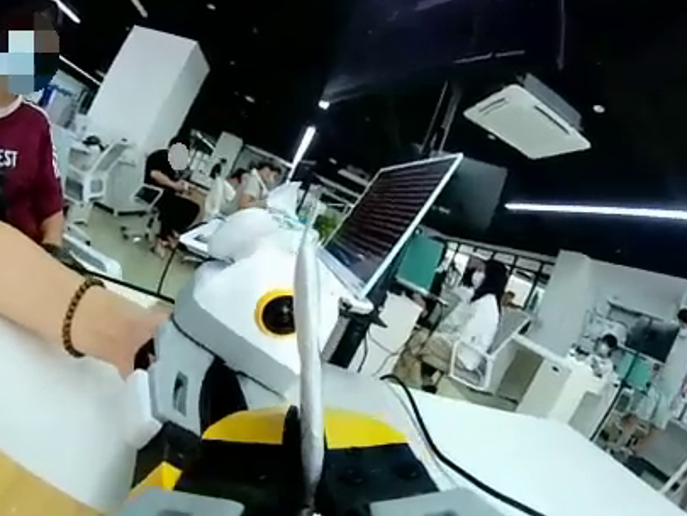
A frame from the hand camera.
point (358, 457) depth value:
3.1 inches.
point (22, 263) camera depth:
8.4 inches.
farther object (point (535, 421) | point (309, 411)):
Point (535, 421).
point (362, 43) vs point (7, 270) nearer:
Point (7, 270).
distance from point (7, 270) to point (309, 411):
11.9 inches.
